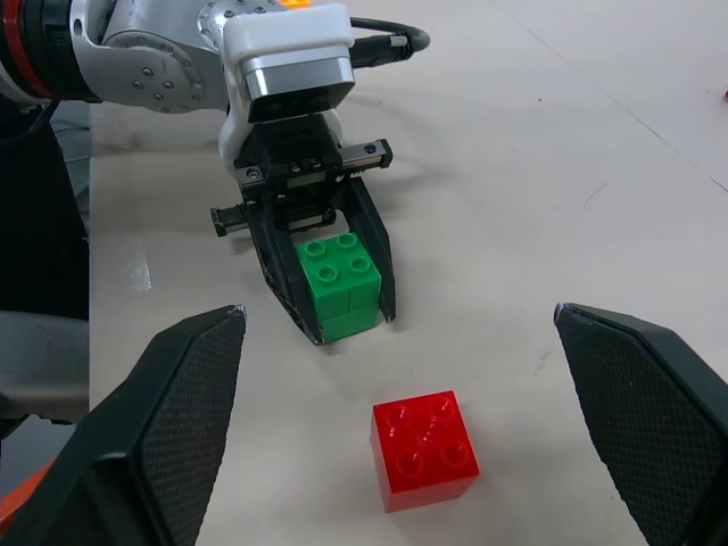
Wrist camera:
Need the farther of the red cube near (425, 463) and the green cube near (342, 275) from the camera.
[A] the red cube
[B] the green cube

B

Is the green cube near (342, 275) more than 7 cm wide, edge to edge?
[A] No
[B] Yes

A

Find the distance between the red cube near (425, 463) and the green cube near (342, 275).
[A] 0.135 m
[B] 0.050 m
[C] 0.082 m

C

